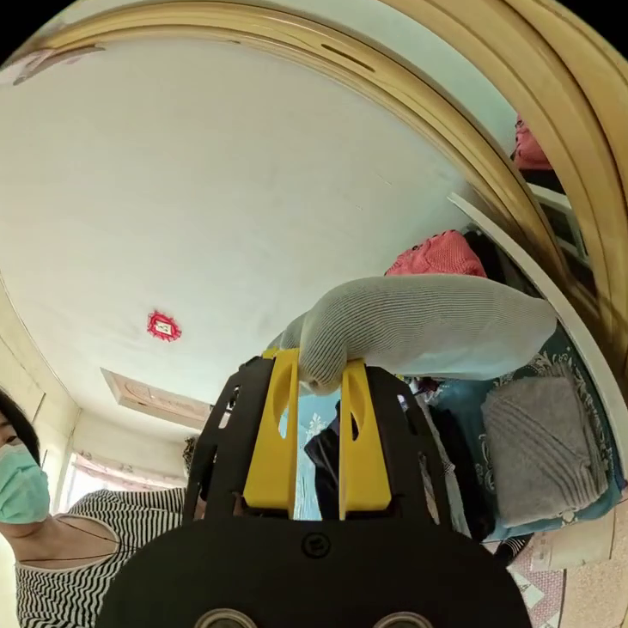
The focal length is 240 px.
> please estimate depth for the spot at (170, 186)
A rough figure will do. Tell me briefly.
Roughly 77 cm from the viewpoint.
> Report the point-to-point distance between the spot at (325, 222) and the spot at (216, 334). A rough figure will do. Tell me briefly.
Close to 87 cm.
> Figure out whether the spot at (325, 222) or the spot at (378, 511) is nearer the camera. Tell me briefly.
I'd say the spot at (378, 511).
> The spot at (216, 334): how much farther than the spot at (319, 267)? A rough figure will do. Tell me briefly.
About 31 cm.
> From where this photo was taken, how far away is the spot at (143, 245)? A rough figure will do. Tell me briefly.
About 94 cm.
